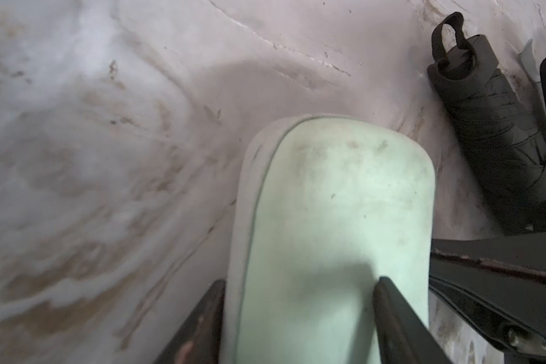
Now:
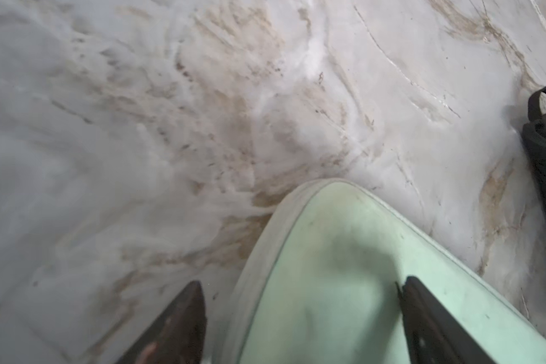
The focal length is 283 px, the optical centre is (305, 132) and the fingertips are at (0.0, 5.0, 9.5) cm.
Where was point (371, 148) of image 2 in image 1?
[221, 150]
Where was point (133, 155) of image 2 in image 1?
out of view
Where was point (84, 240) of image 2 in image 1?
out of view
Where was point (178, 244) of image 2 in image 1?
out of view
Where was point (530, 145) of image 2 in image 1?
[438, 88]
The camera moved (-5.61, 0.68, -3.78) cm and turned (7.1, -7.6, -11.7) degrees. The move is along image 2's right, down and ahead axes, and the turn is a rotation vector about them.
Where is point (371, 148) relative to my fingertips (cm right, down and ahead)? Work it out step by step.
Same point in image 1: (221, 150)
Lens distortion: small
With the camera's turn undone = (221, 150) rotated by (-7.1, 7.6, 11.7) degrees = (254, 171)
Disparity in x = 254 - 371 = -117 px
Pixels from centre = 254 - 305 = -51 px
Depth = (focal length * move right - pixels from centre * move ahead) / disparity = (283 * (-5.61) - (-51) * (-3.78)) / (-117) = (-1587.63 - 192.78) / (-117) = -1780.41 / (-117) = 15.2 cm
Right of the camera = (x - centre x) * depth / focal length = (371 - 305) * 15.2 / 283 = 3.5 cm
Down from the camera = (y - centre y) * depth / focal length = (148 - 132) * 15.2 / 283 = 0.9 cm
Offset = (right, down, depth) - fingertips = (3.5, 0.9, 15.2) - (0.0, 5.0, 9.5) = (3.5, -4.1, 5.7) cm
Between the fingers? no
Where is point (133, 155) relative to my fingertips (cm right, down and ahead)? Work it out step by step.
Same point in image 1: out of view, so can't triangulate
Estimated depth ≈ 10.1 cm
Right of the camera = (x - centre x) * depth / focal length = (133 - 305) * 10.1 / 283 = -6.1 cm
Down from the camera = (y - centre y) * depth / focal length = (155 - 132) * 10.1 / 283 = 0.8 cm
Offset = (right, down, depth) - fingertips = (-6.1, 0.8, 10.1) - (0.0, 5.0, 9.5) = (-6.1, -4.2, 0.6) cm
Between the fingers? no
